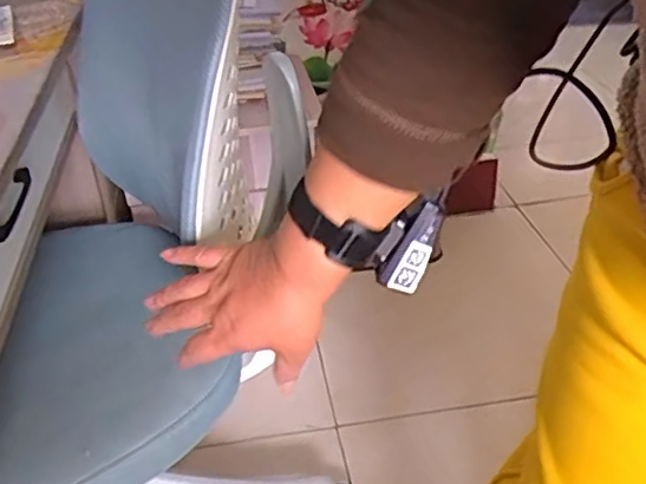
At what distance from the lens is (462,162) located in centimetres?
41.5

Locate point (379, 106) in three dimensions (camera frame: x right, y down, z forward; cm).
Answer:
(3.2, -7.7, 37.1)

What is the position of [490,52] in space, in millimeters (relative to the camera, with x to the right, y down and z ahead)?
(87, -100, 345)

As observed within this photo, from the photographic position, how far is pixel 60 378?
70.1cm

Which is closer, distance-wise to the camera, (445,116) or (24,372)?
(445,116)

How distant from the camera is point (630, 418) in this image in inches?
19.15

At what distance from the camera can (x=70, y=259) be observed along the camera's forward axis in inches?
32.92

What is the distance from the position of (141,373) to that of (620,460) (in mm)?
475

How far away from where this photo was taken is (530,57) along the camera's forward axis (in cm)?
36.6

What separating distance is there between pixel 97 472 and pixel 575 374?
0.437m

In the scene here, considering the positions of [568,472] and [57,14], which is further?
[57,14]

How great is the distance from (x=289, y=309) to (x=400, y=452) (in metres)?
0.852

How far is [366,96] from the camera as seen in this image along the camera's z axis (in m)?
0.374

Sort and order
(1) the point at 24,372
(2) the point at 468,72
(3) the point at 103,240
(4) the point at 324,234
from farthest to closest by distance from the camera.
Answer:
(3) the point at 103,240 → (1) the point at 24,372 → (4) the point at 324,234 → (2) the point at 468,72

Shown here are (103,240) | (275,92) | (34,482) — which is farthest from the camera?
(103,240)

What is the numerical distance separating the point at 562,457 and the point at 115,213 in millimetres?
846

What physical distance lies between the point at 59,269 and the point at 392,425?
0.703 m

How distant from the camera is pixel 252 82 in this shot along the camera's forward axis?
120.7 centimetres

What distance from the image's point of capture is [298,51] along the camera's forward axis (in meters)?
1.461

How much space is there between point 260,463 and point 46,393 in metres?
0.596

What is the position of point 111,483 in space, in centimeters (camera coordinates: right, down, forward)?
(-20.4, 23.1, 64.4)

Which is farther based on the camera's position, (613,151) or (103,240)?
(103,240)

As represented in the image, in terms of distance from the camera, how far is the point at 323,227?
0.430 meters
